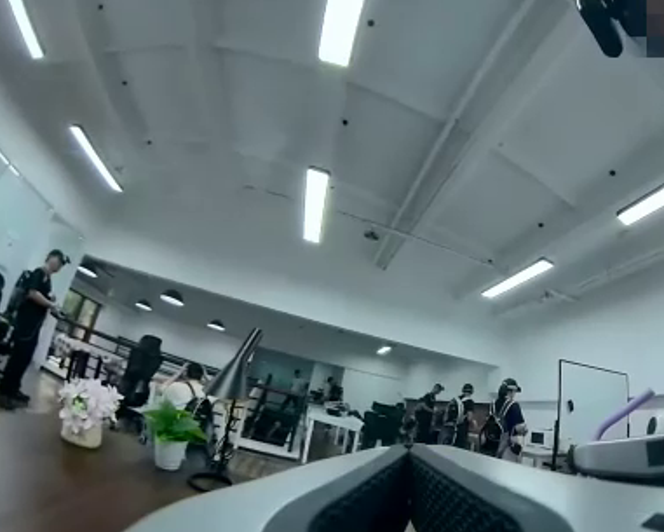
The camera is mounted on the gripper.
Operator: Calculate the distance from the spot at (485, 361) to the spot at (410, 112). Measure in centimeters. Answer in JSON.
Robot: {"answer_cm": 424.3}
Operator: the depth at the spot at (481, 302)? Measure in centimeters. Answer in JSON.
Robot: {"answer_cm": 457.6}
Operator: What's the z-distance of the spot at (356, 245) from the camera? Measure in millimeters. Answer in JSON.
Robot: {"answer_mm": 4568}
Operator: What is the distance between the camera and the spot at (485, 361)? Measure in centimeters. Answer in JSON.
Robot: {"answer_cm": 408.0}
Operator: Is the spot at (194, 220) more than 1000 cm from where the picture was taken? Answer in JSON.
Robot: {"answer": false}
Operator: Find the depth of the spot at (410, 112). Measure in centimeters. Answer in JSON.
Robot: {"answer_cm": 242.5}
